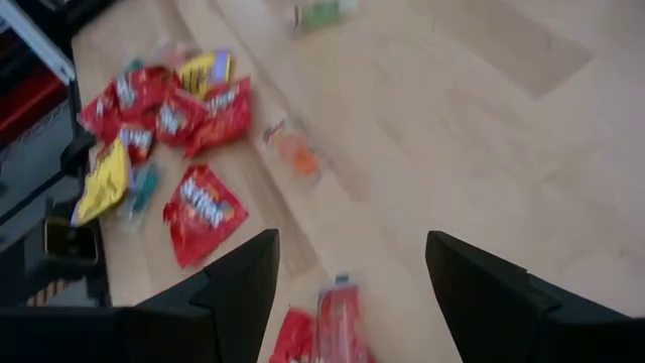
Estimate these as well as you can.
When the spot at pixel (272, 88) and the spot at pixel (124, 22) are compared by camera distance, the farther is the spot at pixel (124, 22).
Out of the spot at pixel (58, 111) and the spot at pixel (186, 147), closest to the camera is the spot at pixel (186, 147).
The additional distance from the camera to the spot at pixel (23, 70), beyond the spot at pixel (472, 115), is 29.8 cm.
The estimated depth of the spot at pixel (559, 74) from the camera is 22.2 cm.
The distance from the spot at pixel (23, 70) to the spot at pixel (559, 74) is 73.3 cm.
